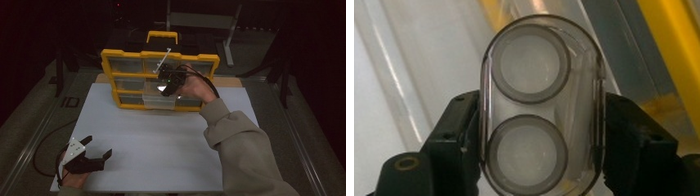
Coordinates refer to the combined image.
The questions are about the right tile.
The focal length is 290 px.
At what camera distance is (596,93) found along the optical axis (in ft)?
0.26

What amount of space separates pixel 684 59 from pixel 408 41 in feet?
0.83

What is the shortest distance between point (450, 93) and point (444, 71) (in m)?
0.02

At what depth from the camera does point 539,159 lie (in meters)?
0.08

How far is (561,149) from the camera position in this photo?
7.8cm

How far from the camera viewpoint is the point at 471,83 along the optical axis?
0.29 meters

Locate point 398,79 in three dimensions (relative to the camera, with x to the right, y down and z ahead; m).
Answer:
(-0.127, -0.018, 0.275)

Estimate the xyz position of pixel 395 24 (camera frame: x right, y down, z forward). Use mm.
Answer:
(-132, -74, 280)

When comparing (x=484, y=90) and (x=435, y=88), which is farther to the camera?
(x=435, y=88)

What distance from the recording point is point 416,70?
0.28 metres

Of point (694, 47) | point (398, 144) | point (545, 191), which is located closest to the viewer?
point (545, 191)

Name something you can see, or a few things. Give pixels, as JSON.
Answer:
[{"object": "clear drawer", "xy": [431, 74]}, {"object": "clear plastic capsule", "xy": [541, 114]}]

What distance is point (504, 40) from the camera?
7.8 cm

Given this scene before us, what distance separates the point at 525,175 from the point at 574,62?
0.03 meters

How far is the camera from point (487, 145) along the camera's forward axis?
0.08m

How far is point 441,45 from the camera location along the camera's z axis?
288 mm

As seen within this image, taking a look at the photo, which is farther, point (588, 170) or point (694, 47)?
point (694, 47)

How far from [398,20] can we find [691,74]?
10.55 inches
